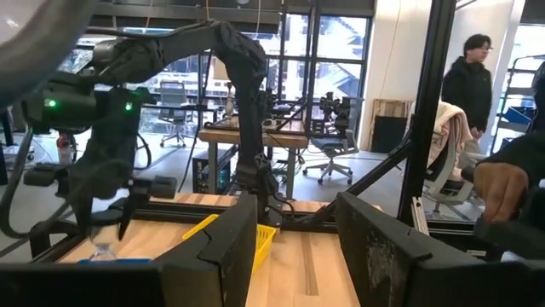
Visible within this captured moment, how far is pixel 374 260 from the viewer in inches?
2.94

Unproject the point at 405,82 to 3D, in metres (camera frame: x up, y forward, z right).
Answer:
(1.034, 3.836, 1.838)

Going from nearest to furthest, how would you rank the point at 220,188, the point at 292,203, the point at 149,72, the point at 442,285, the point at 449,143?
the point at 442,285 → the point at 149,72 → the point at 292,203 → the point at 449,143 → the point at 220,188

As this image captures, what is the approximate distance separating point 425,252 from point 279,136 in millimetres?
1921

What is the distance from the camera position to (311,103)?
2.212 metres

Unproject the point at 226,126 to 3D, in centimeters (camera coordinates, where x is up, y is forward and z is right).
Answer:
(21.5, 200.3, -35.0)

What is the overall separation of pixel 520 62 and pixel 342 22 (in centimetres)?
245.9

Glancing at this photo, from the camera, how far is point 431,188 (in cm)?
204.0

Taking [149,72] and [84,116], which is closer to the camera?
[84,116]

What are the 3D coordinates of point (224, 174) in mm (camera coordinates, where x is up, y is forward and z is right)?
(-158, 2419, -438)

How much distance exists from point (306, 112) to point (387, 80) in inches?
87.09

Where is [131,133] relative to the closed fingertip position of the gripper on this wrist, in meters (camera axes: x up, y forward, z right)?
(0.050, 0.263, -0.204)

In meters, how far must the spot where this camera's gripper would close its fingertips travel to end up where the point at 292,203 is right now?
0.720

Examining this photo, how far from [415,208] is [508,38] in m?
4.164

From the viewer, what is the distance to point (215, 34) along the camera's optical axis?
0.477m

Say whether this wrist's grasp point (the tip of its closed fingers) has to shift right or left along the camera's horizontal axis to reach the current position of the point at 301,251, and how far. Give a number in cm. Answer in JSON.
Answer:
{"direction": "right", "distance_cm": 4.7}

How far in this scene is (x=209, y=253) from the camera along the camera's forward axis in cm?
6.1

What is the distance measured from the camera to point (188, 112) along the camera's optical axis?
4.597m

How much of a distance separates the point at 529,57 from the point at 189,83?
4.855 metres

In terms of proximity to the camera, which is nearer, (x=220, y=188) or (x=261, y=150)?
(x=261, y=150)

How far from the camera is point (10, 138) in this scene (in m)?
3.802

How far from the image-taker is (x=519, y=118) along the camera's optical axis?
3495mm

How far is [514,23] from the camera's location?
3.384 metres

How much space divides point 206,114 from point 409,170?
421.9 cm

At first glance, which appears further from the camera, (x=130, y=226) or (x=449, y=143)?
(x=449, y=143)

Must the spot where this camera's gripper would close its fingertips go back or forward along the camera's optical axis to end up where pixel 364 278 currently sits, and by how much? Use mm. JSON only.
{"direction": "back", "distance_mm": 29}

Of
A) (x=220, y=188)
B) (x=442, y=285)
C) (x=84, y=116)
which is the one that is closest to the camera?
(x=442, y=285)
